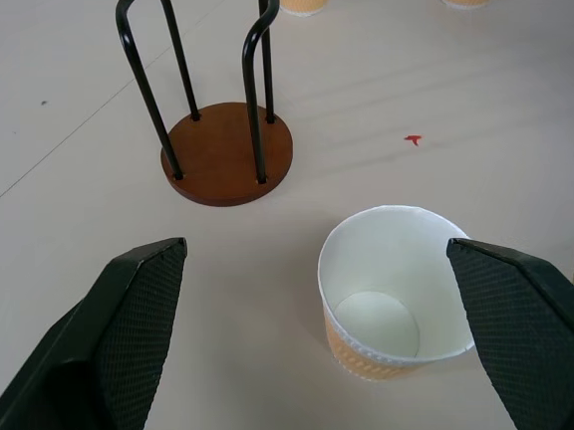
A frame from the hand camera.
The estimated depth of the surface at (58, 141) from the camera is 0.348 meters.
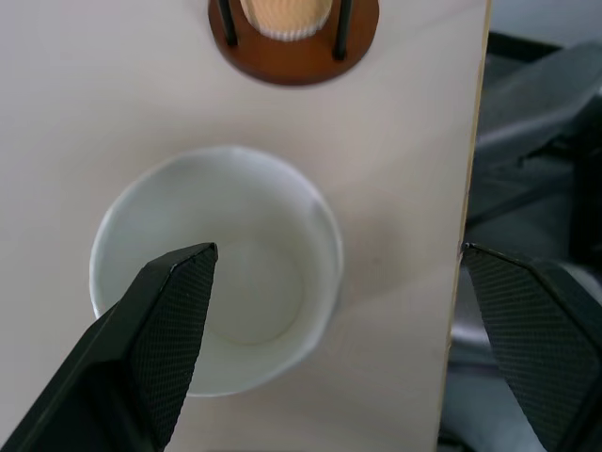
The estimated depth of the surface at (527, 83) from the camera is 0.374 meters.
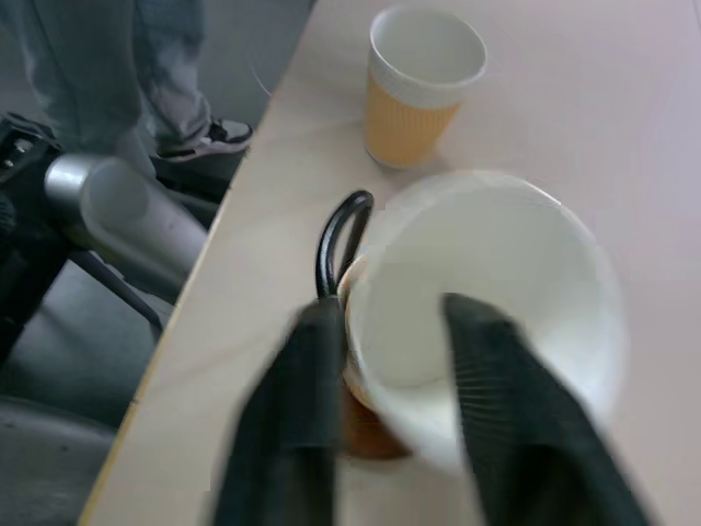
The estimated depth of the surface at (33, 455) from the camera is 0.311 meters.
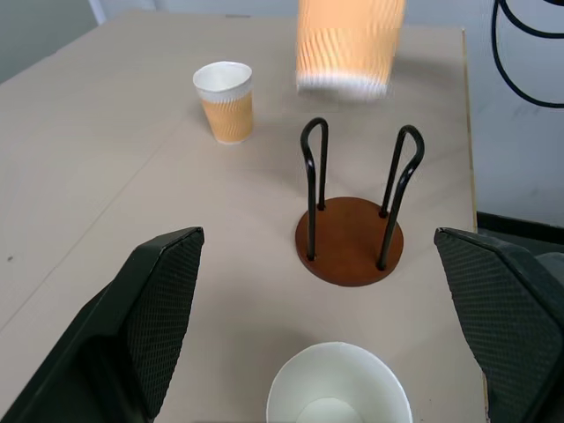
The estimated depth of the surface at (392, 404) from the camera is 0.188 meters.
